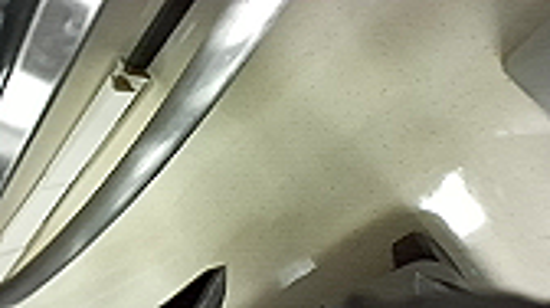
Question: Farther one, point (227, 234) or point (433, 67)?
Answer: point (227, 234)

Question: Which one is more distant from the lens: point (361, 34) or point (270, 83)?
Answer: point (270, 83)

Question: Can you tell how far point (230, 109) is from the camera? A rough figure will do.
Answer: 0.79 m

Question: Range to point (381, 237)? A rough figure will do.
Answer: 0.66 m

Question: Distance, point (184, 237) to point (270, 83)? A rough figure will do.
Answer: 0.54 m

